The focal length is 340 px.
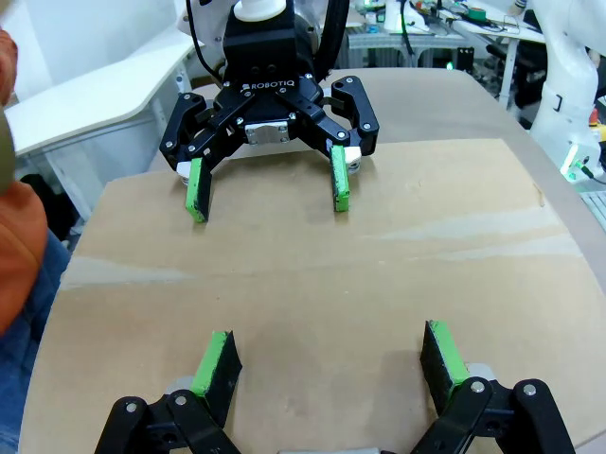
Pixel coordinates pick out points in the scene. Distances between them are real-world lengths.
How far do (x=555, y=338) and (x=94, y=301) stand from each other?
264mm

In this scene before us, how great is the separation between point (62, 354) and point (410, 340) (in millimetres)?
189

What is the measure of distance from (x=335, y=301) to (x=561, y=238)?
0.507ft

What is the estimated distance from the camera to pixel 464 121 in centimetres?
48.1

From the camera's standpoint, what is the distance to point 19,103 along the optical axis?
104.6cm

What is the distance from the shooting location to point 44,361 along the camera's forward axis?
151 millimetres

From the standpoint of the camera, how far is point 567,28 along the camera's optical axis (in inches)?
15.39

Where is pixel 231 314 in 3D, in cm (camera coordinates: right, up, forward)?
(-3.6, -4.2, 16.9)

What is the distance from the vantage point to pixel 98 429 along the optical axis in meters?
0.126

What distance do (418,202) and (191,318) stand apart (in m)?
0.153

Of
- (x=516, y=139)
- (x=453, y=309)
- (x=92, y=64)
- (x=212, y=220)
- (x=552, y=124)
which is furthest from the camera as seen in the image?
(x=92, y=64)

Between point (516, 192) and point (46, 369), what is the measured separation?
32.6cm

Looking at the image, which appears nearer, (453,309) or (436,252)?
(453,309)

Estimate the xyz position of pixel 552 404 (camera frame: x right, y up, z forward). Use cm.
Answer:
(7.1, -4.9, 7.1)

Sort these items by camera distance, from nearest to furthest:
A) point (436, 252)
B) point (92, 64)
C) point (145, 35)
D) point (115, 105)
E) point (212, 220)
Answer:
point (436, 252)
point (212, 220)
point (115, 105)
point (92, 64)
point (145, 35)

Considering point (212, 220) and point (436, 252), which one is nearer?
point (436, 252)

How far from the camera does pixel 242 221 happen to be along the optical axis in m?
0.216

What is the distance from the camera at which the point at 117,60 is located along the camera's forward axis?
162.5cm

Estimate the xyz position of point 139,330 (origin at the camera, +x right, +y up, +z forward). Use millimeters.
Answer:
(-88, -53, 166)

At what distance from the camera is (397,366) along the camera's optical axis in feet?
0.467

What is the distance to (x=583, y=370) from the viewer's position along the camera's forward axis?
0.121 m

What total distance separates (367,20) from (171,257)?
167.5 cm

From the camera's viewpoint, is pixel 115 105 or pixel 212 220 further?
pixel 115 105
